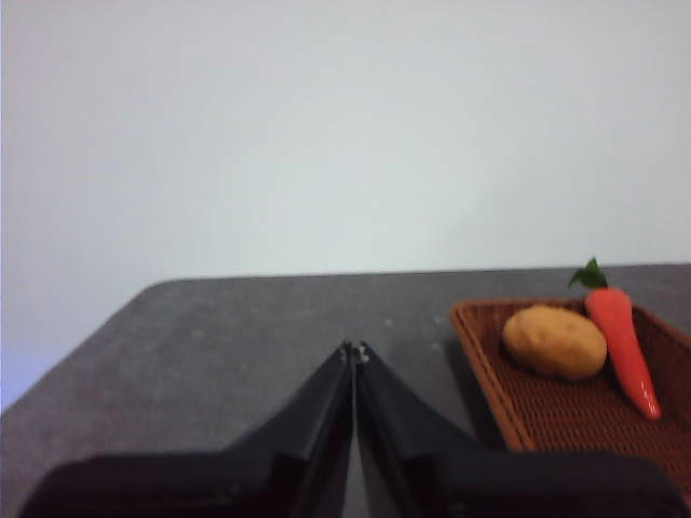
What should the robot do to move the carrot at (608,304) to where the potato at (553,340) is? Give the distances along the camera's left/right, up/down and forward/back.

left: 68 millimeters, down: 28 millimeters, back: 37 millimeters

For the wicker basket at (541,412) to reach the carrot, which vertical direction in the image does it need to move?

up

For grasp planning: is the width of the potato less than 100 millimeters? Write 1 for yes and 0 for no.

1

